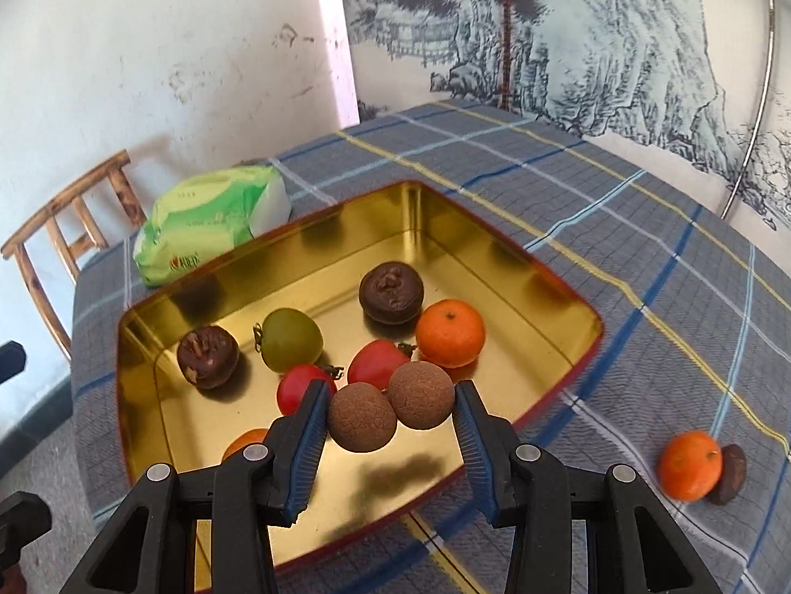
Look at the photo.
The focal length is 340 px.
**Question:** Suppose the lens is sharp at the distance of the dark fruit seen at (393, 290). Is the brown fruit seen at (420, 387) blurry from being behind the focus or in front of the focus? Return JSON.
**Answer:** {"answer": "in front of the focus"}

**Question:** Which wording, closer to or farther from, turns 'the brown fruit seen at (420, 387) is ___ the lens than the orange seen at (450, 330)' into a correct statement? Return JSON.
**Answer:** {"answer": "closer to"}

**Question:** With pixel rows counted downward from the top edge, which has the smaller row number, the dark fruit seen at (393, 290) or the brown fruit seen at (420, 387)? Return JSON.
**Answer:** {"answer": "the dark fruit"}

